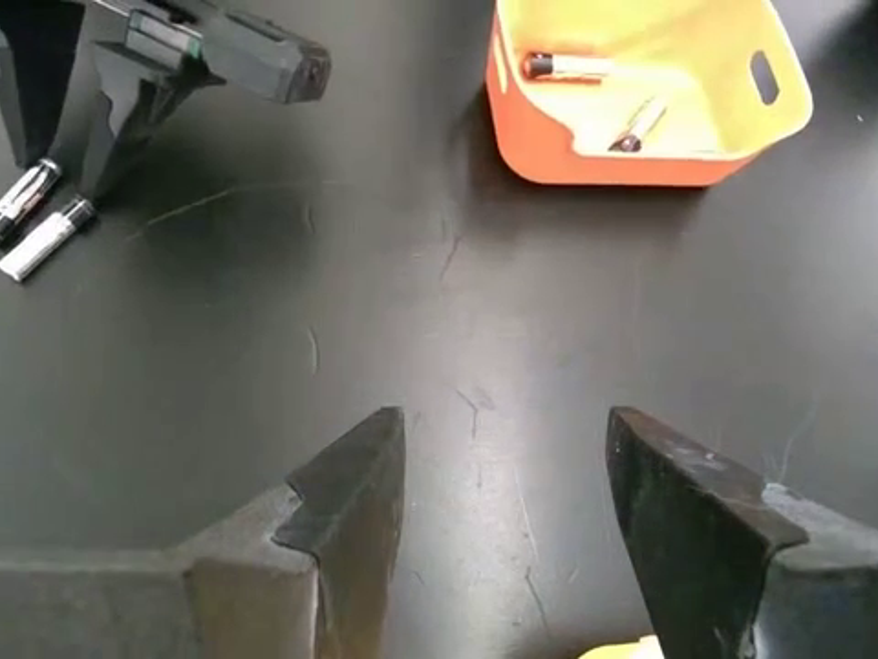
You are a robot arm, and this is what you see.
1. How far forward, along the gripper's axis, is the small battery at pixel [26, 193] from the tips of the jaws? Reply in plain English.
The fingertips would draw level with the small battery at pixel [26, 193] after a forward move of 16.4cm.
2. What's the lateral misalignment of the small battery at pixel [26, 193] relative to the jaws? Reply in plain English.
Lining my fingers up with the small battery at pixel [26, 193] takes a sideways move of 19.0cm to the left.
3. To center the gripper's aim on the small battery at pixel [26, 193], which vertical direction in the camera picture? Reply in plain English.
Seen from the hand camera, aiming at the small battery at pixel [26, 193] calls for a shift up.
